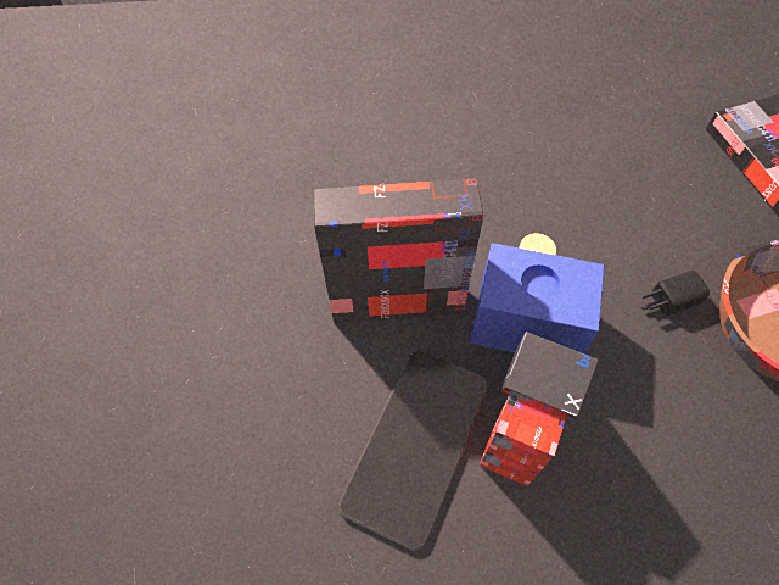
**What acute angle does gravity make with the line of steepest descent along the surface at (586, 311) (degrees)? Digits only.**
90

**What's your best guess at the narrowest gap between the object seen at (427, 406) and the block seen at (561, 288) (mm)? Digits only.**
28

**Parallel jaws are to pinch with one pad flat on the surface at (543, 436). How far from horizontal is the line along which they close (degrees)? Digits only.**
90

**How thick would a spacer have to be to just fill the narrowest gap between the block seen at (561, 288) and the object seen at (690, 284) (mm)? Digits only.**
53

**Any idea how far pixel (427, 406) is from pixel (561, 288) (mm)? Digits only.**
153

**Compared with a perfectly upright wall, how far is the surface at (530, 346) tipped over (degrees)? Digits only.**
70

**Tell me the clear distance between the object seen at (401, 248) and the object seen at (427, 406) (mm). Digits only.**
36

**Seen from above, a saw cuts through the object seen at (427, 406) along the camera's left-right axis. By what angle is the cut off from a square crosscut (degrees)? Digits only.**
26

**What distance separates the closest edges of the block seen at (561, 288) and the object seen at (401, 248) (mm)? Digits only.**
12

